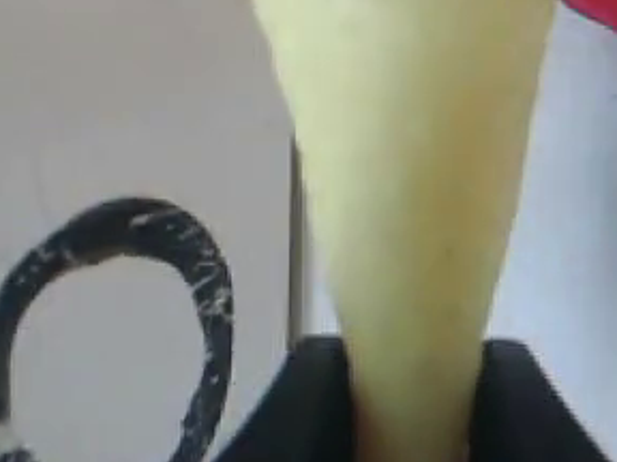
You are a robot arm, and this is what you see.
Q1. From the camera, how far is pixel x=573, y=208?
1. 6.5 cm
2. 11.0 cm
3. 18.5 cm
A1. 3

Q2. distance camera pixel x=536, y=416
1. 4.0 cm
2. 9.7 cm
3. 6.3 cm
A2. 2

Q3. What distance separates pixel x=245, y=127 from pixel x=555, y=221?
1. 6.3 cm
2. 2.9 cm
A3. 1

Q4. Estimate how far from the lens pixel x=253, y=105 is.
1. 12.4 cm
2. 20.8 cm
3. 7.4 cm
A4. 2

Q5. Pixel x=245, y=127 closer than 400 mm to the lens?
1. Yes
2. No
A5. 1

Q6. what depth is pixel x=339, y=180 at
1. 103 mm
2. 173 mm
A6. 1

